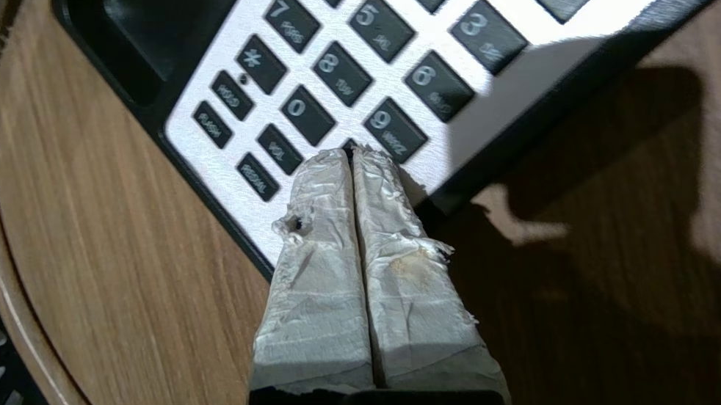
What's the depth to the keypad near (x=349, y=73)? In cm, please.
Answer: 11.4cm
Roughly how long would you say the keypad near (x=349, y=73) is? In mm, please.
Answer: 13mm
